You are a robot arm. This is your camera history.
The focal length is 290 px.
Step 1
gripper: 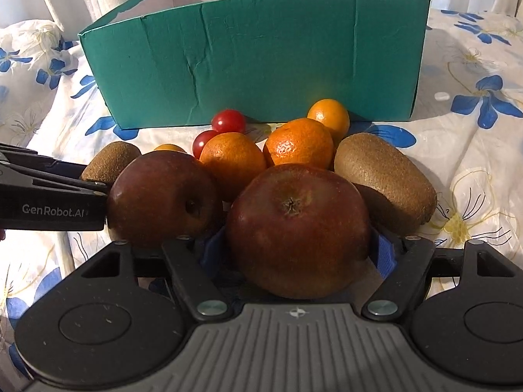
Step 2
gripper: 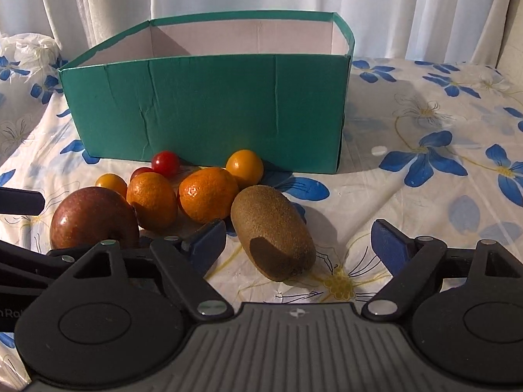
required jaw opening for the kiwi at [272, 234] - 4.1 cm.
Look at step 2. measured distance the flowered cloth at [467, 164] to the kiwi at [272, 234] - 22.2 cm.
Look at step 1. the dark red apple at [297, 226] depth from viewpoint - 10.0 cm.
